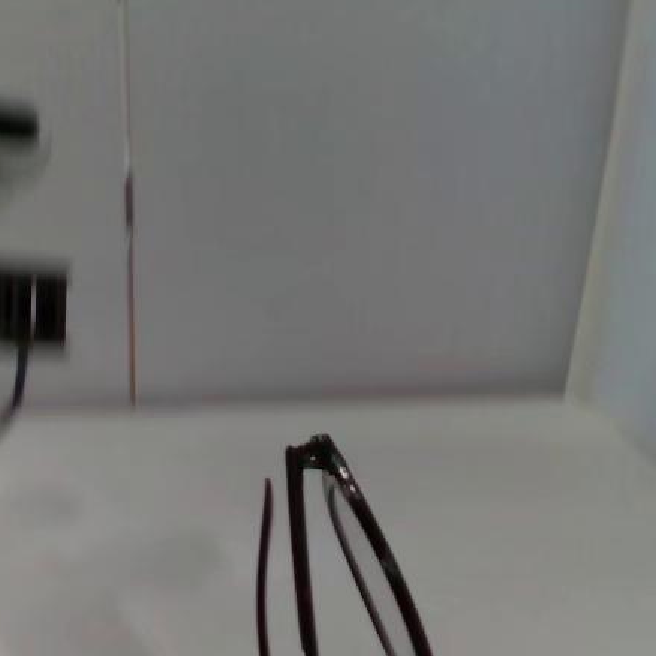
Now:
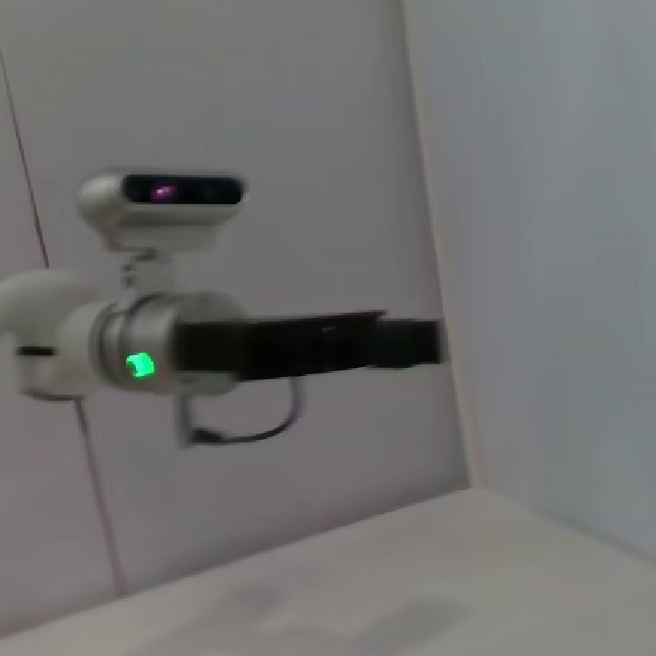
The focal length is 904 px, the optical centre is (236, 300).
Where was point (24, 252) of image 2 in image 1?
[85, 24]
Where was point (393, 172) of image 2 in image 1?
[569, 28]
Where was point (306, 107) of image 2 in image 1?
out of view
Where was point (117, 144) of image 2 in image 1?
out of view
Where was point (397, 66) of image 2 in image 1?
out of view
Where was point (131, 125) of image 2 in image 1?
out of view
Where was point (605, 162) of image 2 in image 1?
out of view
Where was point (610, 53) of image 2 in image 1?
out of view
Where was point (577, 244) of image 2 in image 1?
out of view
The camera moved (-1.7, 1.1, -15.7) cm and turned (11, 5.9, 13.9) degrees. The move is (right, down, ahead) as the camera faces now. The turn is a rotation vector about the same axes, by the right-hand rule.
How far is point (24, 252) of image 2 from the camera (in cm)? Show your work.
In image 1: (85, 24)
Lens distortion: small
Corrected for the turn = (85, 24) rotated by (-11, -5.9, -13.9) degrees = (-46, 254)
Disparity in x = -46 - 24 = -70 px
Pixels from centre = -46 - 236 = -282 px
Depth = (focal length * move right - pixels from centre * move ahead) / disparity = (904 * (-1.7) - (-282) * (-15.7)) / (-70) = (-1536.8 - 4427.4) / (-70) = -5964.2 / (-70) = 85.2 cm
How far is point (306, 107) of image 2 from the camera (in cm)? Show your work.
In image 1: out of view, so can't triangulate
Depth: about 91.9 cm
